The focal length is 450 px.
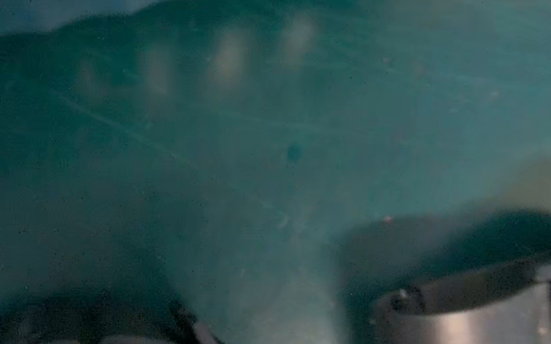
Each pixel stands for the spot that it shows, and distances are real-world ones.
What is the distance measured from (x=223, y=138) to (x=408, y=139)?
0.043m

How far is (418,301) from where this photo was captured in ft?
0.338

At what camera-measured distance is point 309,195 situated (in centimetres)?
10.3

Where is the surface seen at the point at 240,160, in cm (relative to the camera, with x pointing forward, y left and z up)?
(10.0, 0.8, 0.2)

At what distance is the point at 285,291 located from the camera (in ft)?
0.330

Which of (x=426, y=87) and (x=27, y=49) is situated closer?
(x=27, y=49)

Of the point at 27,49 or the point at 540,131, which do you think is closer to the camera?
the point at 27,49

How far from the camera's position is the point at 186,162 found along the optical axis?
0.097m

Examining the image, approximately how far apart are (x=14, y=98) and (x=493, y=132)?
0.108 metres

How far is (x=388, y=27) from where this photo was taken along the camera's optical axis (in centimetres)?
10.9

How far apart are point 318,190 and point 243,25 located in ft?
0.123

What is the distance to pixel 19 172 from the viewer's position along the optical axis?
0.292ft

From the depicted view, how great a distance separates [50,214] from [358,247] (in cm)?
6.9

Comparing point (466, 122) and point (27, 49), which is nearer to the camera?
point (27, 49)

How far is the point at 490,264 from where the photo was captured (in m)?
0.111

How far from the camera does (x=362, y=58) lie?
10.8 cm

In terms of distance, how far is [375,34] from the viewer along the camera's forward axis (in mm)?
109

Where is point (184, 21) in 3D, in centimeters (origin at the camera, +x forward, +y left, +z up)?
(9.8, 2.0, 2.9)

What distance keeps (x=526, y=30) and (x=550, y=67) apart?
0.033 ft

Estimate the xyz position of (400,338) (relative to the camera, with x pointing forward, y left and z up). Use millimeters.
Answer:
(92, -26, -33)
